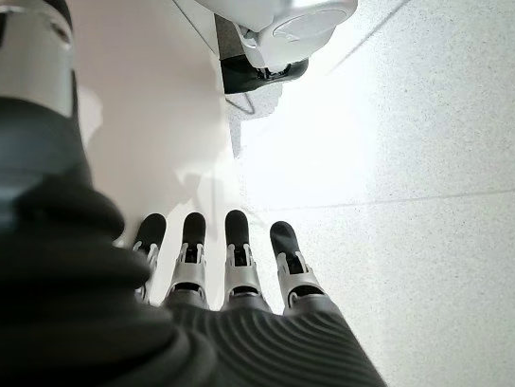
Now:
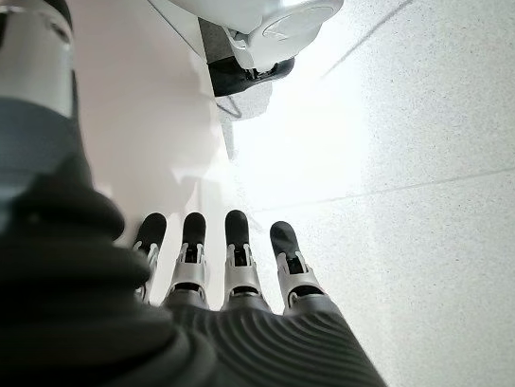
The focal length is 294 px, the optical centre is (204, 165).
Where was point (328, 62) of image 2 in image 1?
[343, 67]
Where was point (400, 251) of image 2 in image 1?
[400, 263]
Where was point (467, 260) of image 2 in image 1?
[466, 277]
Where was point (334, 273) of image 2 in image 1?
[331, 279]
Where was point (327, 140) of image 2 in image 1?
[334, 146]
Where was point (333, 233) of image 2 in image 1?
[333, 240]
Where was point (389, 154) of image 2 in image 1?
[397, 164]
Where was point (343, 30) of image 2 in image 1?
[360, 36]
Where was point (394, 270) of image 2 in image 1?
[391, 282]
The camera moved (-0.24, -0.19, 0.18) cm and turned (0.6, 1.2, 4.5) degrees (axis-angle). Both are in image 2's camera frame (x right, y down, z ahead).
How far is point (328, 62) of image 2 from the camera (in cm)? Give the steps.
In image 1: (343, 67)
Lens distortion: small
Without the rotation = (343, 67) rotated by (-0.6, -1.2, -4.5) degrees = (327, 61)
Parallax in x = 327 − 328 = -1 px, too small to triangulate
Depth by eye ≈ 55.8 cm
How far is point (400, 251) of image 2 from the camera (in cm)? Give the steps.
In image 1: (400, 263)
Lens distortion: too large to triangulate
Depth by eye ≈ 56.5 cm
